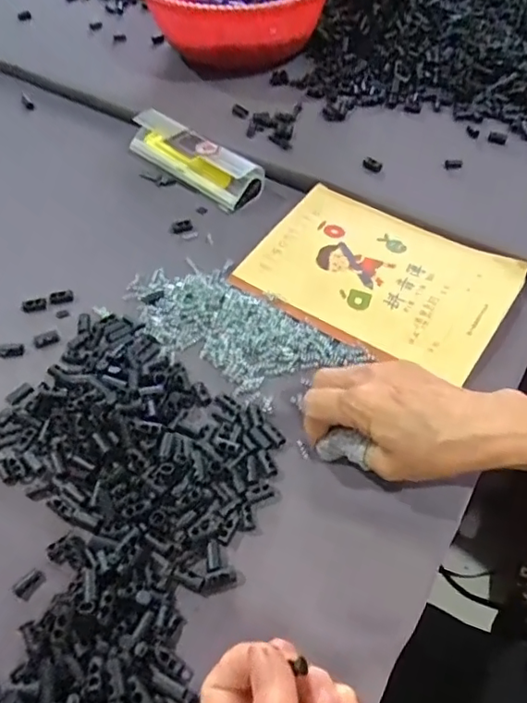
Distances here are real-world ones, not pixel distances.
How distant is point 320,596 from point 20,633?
0.17m

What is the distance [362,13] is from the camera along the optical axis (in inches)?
26.22

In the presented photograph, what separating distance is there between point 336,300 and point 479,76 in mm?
374

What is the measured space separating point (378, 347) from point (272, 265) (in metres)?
0.12

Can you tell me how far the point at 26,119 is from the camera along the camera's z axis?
0.68 metres

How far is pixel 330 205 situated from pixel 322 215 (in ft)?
0.05

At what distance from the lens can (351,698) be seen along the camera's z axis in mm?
268

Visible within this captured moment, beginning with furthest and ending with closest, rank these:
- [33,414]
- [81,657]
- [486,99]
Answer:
1. [486,99]
2. [33,414]
3. [81,657]

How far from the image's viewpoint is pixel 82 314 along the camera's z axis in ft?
1.52

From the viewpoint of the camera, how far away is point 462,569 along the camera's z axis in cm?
82.4

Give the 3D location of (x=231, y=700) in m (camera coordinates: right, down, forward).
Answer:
(-0.015, 0.163, 0.262)

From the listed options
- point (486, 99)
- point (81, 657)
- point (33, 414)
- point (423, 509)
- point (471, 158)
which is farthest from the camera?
point (486, 99)

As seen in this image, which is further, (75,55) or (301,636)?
(75,55)

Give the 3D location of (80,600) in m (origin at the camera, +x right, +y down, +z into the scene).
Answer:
(-0.101, 0.139, 0.317)

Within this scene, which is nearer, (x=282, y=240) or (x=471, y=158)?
(x=282, y=240)

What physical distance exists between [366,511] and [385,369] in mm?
93

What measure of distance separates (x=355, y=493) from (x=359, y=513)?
0.01 metres

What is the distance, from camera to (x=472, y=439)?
0.30 m

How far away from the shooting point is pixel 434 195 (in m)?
0.56

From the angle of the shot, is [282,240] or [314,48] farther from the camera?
[314,48]

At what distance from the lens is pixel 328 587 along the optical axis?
33.0 centimetres

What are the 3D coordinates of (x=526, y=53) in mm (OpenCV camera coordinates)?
(303, -343, 627)

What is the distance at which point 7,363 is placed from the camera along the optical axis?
0.44 metres
